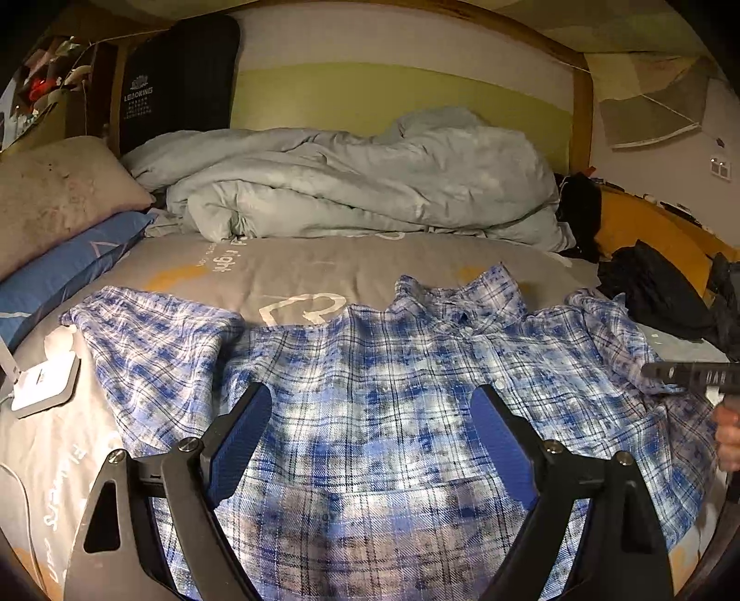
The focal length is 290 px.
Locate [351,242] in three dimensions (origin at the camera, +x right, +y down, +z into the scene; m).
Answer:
(-0.036, -0.144, 0.605)

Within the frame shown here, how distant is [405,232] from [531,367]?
47.3 centimetres

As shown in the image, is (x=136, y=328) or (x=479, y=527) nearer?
(x=479, y=527)

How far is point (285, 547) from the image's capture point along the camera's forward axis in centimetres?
11.7

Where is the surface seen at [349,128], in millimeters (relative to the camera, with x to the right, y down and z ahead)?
(-64, -633, 853)

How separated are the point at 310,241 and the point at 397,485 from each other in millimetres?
530

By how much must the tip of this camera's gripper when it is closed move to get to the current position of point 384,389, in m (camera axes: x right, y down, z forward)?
(0.015, 0.040, 0.127)

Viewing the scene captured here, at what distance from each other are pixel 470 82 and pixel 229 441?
1.231 metres

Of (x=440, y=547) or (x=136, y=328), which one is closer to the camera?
(x=440, y=547)

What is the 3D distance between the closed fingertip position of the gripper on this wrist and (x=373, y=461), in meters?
0.101

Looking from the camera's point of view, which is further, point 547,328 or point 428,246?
point 428,246

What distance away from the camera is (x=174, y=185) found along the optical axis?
60.5 cm

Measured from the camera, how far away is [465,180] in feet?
2.082

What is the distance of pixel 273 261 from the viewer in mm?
521

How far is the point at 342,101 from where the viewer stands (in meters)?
0.798

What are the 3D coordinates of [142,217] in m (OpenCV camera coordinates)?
(-0.663, -0.269, 0.611)

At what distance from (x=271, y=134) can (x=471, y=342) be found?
72.6cm

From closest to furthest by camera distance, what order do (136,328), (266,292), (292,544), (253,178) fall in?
(292,544) < (136,328) < (266,292) < (253,178)

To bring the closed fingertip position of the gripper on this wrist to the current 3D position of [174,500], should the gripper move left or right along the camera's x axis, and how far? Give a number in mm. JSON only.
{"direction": "left", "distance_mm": 47}

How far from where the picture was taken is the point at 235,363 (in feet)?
0.864

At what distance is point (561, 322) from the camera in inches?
13.12

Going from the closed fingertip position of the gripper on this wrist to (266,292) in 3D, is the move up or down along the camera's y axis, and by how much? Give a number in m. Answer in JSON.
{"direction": "up", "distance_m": 0.059}

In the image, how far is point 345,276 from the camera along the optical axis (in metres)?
0.486

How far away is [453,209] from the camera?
2.041ft

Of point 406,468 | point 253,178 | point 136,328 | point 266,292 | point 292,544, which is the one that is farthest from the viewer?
point 253,178

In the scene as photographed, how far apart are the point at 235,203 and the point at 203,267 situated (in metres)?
0.188

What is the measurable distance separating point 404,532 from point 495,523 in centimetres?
6.0
